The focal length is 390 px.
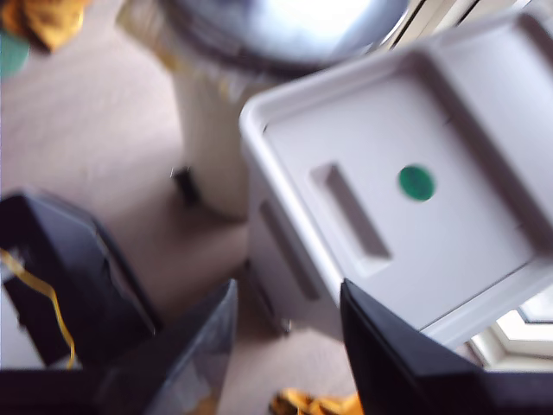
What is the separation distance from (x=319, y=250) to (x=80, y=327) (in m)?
0.646

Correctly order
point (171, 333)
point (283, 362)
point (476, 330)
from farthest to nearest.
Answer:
point (283, 362), point (476, 330), point (171, 333)

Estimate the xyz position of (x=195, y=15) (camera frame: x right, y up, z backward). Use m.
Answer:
(-0.089, 0.199, -0.410)

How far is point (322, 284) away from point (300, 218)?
0.057 meters

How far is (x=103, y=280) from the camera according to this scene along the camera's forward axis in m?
0.818

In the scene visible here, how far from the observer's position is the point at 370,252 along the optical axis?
0.348m

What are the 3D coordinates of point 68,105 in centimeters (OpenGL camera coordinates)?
(-53.7, 25.8, -99.7)

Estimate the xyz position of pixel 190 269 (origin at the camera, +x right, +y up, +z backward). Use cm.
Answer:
(-21.8, -14.8, -94.0)

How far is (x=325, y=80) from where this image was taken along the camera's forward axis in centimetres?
37.2

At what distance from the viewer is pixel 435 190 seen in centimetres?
38.5

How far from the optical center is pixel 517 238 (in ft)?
1.247

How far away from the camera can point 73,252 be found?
0.812 metres

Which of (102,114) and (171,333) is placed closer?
(171,333)

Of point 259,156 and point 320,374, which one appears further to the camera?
point 320,374

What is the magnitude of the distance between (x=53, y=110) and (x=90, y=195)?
0.249 metres

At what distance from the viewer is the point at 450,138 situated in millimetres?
408

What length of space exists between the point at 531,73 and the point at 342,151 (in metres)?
0.258

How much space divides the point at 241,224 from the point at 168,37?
615mm

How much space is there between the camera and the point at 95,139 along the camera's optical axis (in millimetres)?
981

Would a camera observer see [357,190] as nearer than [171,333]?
No

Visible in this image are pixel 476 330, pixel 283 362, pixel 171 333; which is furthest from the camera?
pixel 283 362

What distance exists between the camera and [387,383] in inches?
3.47

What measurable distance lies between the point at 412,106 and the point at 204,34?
22.9 cm
